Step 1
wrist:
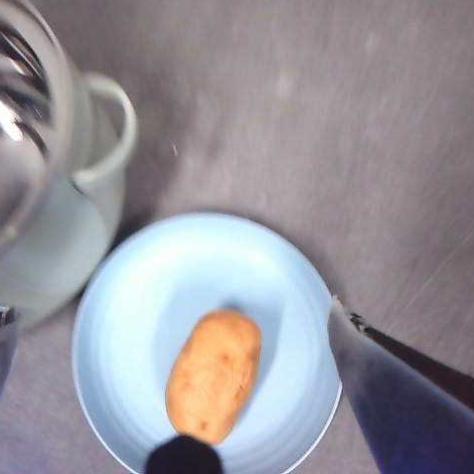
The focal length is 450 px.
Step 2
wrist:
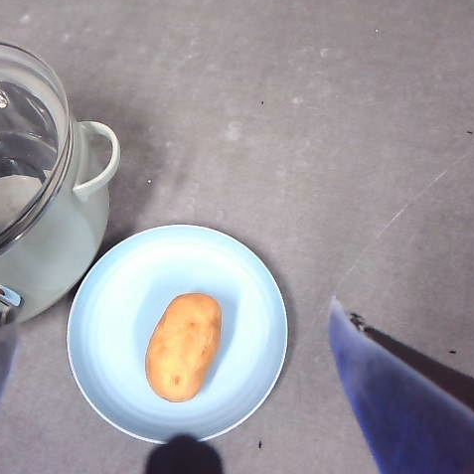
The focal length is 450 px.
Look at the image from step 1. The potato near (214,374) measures 54 mm across.
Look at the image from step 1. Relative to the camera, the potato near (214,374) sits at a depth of 295 mm.
